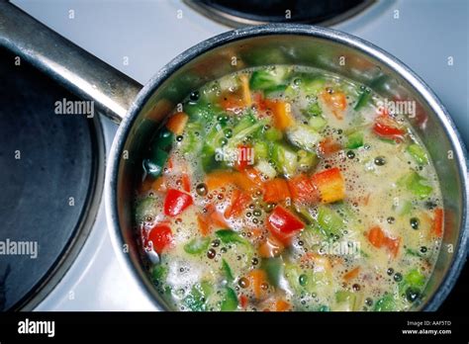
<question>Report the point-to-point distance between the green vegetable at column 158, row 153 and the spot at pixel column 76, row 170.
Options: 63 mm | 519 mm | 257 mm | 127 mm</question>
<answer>63 mm</answer>
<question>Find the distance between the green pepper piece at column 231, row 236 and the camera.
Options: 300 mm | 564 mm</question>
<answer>564 mm</answer>
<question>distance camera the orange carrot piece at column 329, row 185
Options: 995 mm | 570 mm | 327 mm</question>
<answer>570 mm</answer>
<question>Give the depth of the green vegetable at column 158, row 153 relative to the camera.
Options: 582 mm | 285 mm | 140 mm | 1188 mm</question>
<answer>582 mm</answer>
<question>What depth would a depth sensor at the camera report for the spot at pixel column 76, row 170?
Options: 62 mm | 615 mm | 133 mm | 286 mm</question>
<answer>615 mm</answer>
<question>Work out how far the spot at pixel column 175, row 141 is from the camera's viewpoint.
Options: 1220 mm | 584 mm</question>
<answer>584 mm</answer>
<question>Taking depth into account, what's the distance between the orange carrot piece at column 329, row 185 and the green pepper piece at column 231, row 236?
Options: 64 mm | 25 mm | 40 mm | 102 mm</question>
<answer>64 mm</answer>
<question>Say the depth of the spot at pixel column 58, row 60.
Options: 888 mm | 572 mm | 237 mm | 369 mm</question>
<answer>572 mm</answer>
